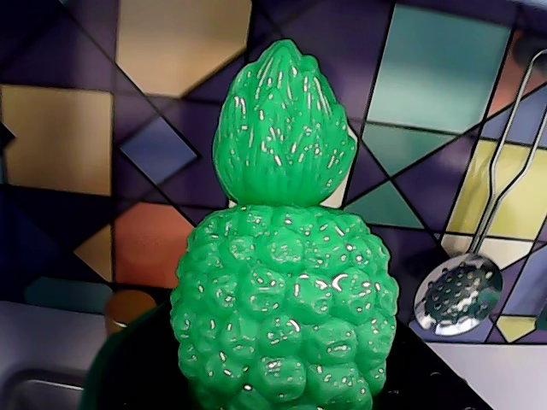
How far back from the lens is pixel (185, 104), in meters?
Pixel (185, 104) sits about 0.262 m away.

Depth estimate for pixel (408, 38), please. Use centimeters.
About 25.9 cm.

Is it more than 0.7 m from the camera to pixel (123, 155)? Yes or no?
No

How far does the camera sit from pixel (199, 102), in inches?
It's 10.3 in away.

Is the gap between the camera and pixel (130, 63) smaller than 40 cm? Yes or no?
Yes

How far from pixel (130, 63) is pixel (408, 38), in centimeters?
About 12.9 cm, straight-line.

